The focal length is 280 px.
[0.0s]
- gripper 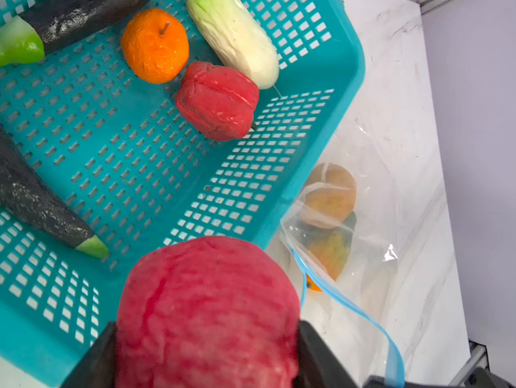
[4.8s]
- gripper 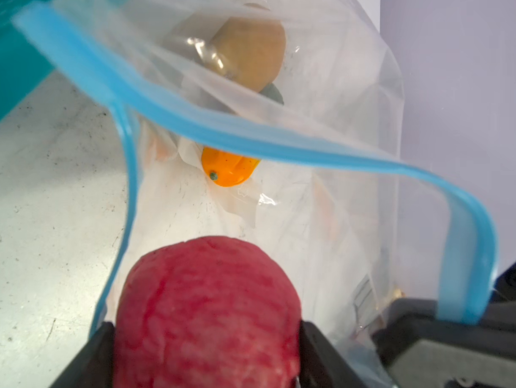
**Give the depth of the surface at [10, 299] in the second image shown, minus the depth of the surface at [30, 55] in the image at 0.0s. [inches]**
-1.3 inches

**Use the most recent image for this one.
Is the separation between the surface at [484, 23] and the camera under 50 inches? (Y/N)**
Y

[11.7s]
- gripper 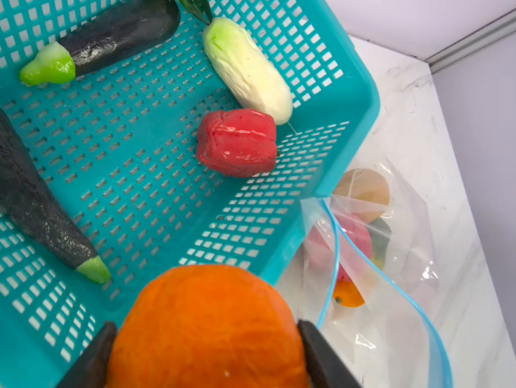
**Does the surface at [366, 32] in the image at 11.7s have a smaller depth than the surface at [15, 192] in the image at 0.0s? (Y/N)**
N

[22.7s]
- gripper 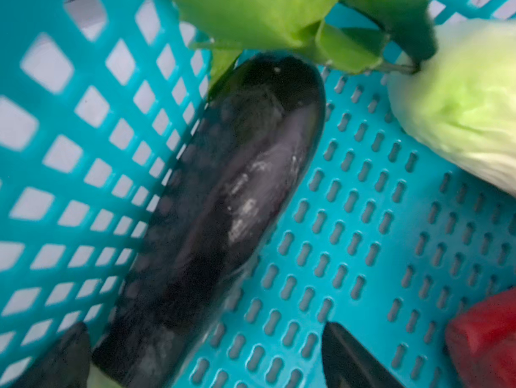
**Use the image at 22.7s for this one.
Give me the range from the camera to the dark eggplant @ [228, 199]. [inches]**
3.6 inches

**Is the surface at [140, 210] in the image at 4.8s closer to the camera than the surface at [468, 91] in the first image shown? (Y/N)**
Y

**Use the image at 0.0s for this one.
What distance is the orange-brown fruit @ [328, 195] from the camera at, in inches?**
14.1 inches

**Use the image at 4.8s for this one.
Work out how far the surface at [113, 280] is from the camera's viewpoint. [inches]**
7.3 inches

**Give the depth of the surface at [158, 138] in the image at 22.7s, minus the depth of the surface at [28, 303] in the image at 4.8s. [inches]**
-3.2 inches

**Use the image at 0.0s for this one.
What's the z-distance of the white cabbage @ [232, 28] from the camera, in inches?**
10.8 inches

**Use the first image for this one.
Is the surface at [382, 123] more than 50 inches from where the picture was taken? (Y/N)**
N

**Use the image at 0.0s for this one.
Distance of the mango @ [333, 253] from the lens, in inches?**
14.2 inches

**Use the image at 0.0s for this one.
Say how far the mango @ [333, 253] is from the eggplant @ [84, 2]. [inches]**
13.5 inches

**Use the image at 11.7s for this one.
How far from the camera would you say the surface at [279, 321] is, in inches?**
3.2 inches

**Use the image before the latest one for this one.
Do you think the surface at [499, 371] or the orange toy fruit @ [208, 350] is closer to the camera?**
The orange toy fruit @ [208, 350]

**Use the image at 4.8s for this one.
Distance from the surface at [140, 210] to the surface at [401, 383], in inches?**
7.3 inches

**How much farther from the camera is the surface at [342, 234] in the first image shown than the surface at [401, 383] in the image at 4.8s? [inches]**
11.0 inches

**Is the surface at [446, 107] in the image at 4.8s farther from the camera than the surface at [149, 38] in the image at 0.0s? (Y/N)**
Y

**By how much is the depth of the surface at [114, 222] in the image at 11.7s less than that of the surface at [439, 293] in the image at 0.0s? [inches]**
16.0 inches

